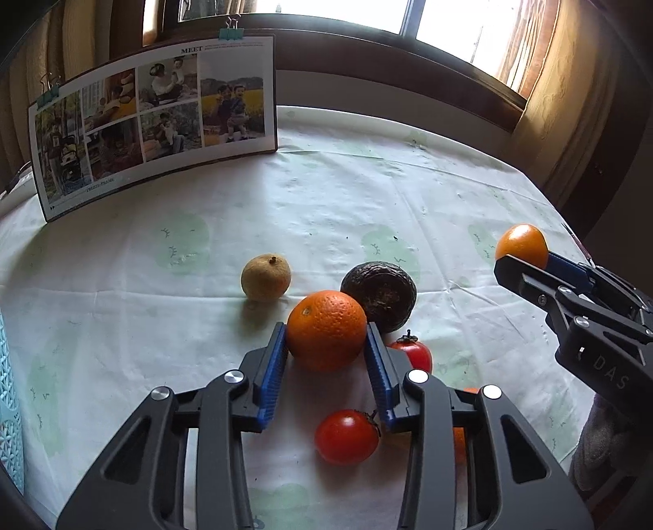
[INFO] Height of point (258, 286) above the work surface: 1.6 cm.
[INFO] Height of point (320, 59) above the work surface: 8.6 cm.
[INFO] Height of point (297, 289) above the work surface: 0.0 cm.
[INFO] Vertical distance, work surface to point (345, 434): 2.1 cm.
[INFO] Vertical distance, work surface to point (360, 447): 2.0 cm.
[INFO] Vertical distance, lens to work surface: 12.6 cm.
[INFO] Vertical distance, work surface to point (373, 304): 1.9 cm.
